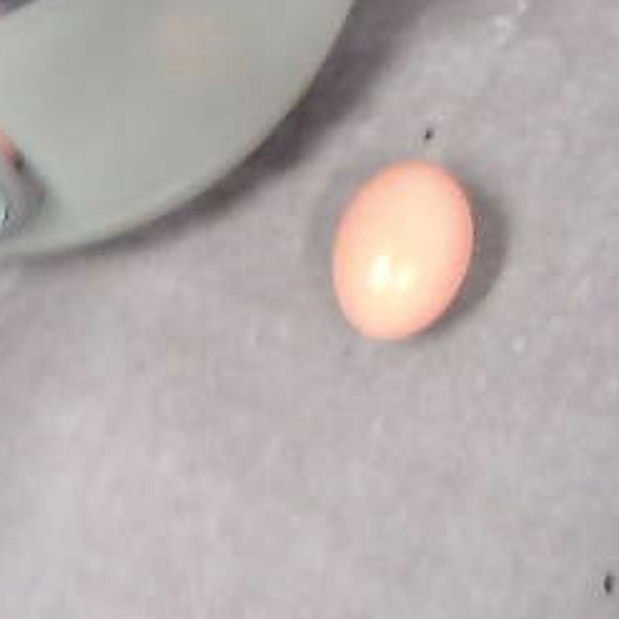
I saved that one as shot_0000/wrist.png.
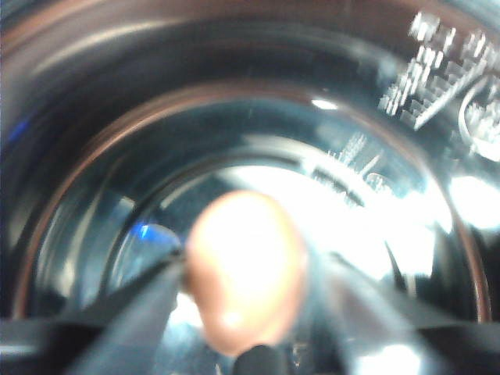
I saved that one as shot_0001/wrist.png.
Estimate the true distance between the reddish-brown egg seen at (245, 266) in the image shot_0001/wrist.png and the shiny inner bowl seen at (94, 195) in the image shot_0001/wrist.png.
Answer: 9.3 centimetres
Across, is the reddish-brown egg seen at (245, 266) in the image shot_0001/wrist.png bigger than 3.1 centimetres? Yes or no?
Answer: Yes
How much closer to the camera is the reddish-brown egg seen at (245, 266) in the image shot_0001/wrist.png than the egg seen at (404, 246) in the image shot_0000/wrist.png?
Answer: 22.4 centimetres
